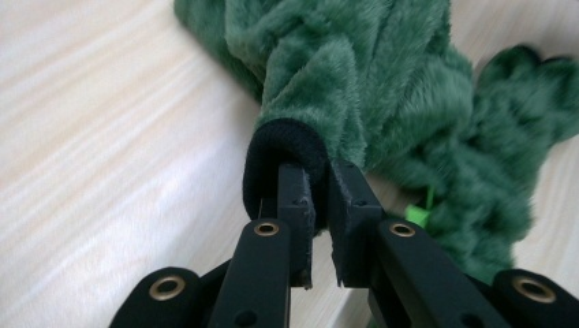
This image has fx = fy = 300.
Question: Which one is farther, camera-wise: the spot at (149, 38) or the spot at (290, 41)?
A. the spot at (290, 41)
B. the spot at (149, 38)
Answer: B

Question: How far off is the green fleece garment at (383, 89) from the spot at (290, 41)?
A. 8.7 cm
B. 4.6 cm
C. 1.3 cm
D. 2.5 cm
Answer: B

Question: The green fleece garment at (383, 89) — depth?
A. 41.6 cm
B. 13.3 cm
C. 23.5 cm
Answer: B

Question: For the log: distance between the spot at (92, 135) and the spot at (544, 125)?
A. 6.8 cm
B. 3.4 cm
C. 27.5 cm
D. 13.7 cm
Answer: C

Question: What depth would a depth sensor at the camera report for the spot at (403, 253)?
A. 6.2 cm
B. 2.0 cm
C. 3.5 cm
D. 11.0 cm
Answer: A

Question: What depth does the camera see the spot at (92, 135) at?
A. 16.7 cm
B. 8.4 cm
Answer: A

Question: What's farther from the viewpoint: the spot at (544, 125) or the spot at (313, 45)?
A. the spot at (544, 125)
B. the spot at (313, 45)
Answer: A

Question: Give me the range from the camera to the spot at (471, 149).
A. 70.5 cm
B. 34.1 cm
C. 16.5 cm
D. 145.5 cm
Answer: C

